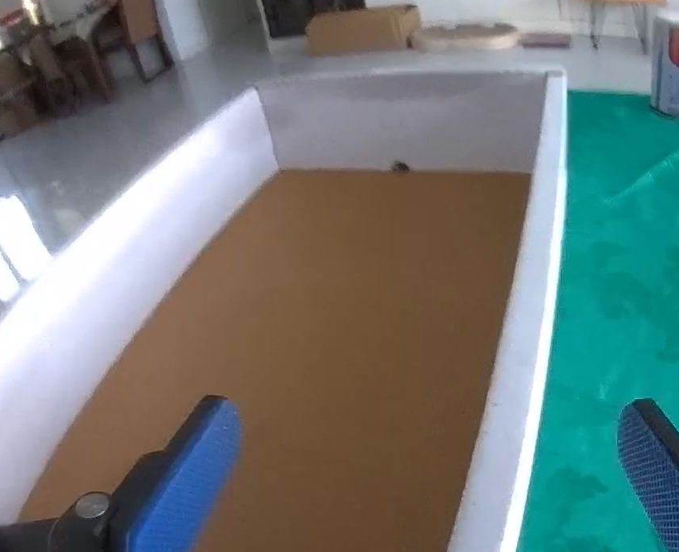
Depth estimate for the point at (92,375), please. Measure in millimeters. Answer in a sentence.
Relative to the camera, the point at (92,375) sits at a depth of 336 mm.
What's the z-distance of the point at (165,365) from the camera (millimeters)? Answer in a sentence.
The point at (165,365) sits 341 mm from the camera.
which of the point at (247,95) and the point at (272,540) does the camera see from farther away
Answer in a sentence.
In terms of distance to the camera, between the point at (247,95) and the point at (272,540) the larger belongs to the point at (247,95).
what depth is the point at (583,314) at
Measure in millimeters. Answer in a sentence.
The range from the camera to the point at (583,314) is 284 mm.
